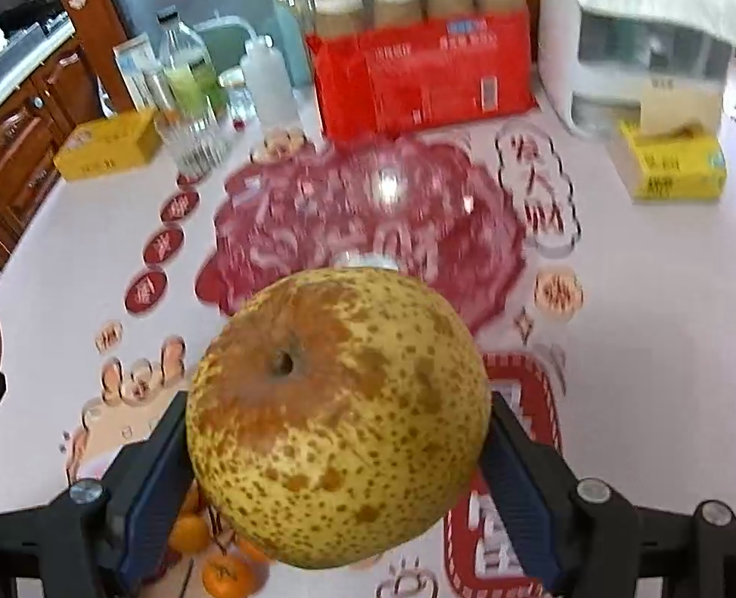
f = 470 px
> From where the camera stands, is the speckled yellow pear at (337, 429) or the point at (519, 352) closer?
The speckled yellow pear at (337, 429).
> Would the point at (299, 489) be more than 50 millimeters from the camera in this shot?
Yes.
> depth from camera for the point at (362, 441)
76 millimeters.
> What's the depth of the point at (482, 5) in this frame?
460 millimeters.
